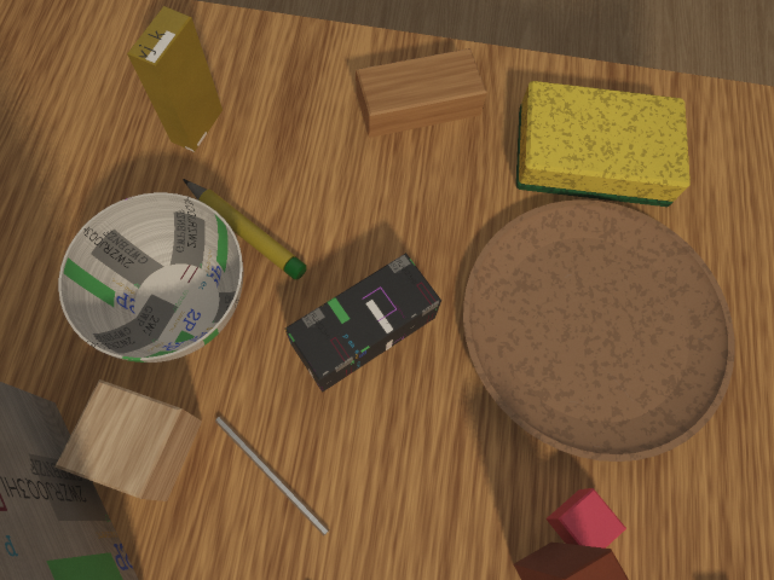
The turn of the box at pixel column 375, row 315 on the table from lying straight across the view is 35 degrees.
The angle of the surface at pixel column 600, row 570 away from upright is 90 degrees.
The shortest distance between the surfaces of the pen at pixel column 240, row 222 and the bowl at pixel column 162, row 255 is 1.9 cm.
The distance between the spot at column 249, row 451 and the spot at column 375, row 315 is 9.0 cm.
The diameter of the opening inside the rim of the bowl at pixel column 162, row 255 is 8.1 cm.
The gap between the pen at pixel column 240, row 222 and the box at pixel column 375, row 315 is 2.8 cm.
